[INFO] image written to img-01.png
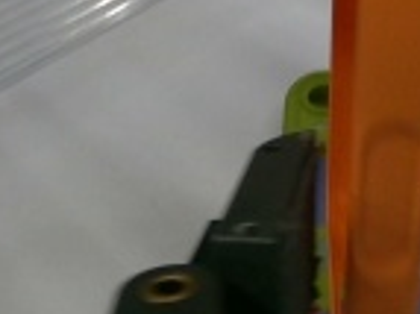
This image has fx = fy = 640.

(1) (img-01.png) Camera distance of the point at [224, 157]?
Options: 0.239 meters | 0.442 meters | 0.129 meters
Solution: 0.239 meters
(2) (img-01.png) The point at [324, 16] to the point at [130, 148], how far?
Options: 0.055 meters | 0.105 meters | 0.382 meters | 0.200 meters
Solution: 0.105 meters
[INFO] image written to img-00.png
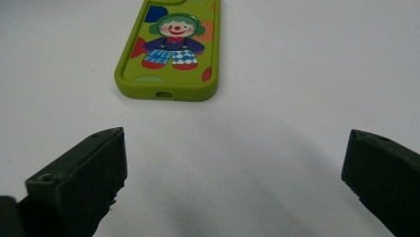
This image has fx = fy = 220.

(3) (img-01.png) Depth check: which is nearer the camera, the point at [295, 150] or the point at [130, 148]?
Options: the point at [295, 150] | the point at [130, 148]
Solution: the point at [295, 150]
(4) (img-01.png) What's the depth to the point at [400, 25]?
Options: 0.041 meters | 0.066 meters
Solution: 0.066 meters
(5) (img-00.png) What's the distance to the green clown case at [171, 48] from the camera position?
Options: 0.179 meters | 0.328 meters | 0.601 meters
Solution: 0.179 meters
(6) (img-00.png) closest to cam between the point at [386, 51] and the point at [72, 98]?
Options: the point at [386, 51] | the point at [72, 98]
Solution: the point at [72, 98]
